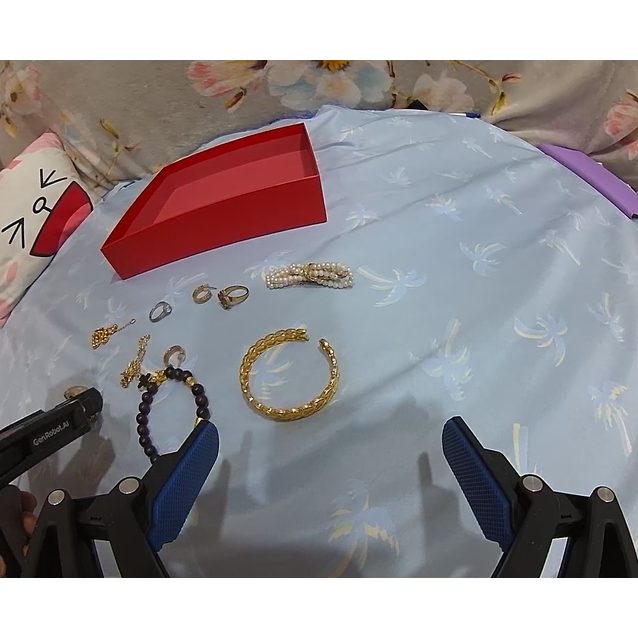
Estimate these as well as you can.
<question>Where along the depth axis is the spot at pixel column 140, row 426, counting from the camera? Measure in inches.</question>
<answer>approx. 6.1 inches</answer>
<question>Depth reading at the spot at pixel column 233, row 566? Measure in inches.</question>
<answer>approx. 4.0 inches</answer>
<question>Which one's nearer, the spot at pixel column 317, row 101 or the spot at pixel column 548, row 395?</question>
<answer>the spot at pixel column 548, row 395</answer>
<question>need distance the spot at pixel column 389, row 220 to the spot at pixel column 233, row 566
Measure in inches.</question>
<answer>approx. 11.1 inches</answer>
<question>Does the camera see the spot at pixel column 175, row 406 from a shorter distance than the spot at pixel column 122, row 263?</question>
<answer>yes</answer>
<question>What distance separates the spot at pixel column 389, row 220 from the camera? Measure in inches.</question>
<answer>approx. 10.1 inches</answer>
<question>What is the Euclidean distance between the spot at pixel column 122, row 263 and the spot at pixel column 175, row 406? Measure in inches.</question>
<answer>approx. 7.7 inches</answer>
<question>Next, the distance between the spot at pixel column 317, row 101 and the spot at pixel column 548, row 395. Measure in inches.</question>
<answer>approx. 23.2 inches</answer>
